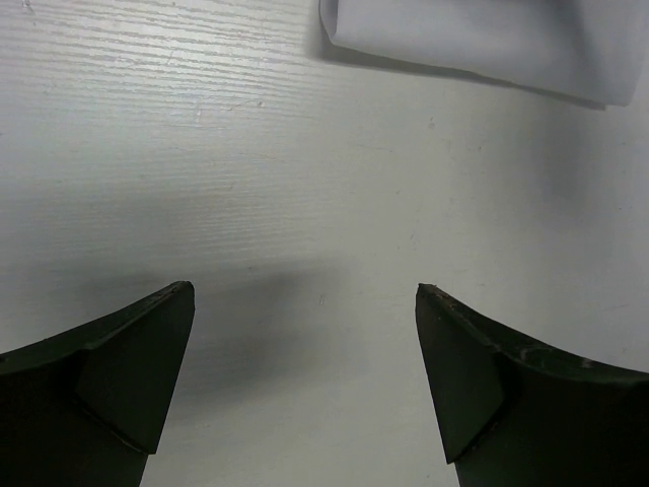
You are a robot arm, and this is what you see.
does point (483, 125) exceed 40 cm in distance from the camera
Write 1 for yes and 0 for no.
0

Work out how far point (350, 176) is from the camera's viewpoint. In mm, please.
223 mm.

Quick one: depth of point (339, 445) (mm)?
It's 272 mm away.

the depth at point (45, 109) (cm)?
Its depth is about 16.3 cm.

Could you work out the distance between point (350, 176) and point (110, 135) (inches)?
Roughly 4.7 in.

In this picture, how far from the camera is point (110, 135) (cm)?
17.4 cm from the camera.

